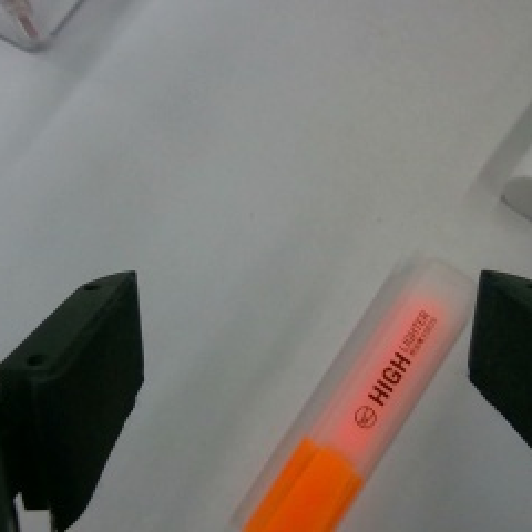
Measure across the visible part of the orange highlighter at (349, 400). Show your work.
Physical size ~ 3.1 cm
Edge pixels: (322, 382), (396, 431)
Size in the image = sqrt((396 - 322)**2 + (431 - 382)**2) = 89 px
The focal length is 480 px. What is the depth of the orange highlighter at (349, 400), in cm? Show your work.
Depth = focal length * physical size / size in the image = 480 * 3.1 / 89 = 16.7 cm
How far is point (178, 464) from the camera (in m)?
0.170
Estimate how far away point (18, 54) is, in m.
0.220
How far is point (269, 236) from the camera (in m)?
0.194
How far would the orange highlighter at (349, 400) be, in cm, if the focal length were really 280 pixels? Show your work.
Depth = focal length * physical size / size in the image = 280 * 3.1 / 89 = 9.8 cm
